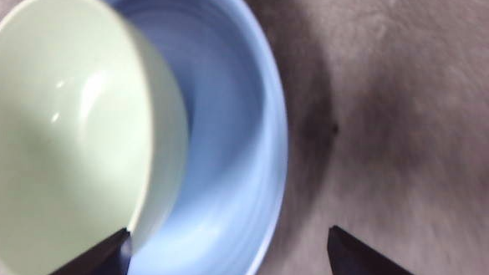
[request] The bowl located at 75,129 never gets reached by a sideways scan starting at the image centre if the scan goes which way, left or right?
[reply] right
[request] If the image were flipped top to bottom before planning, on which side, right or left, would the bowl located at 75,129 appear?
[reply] left
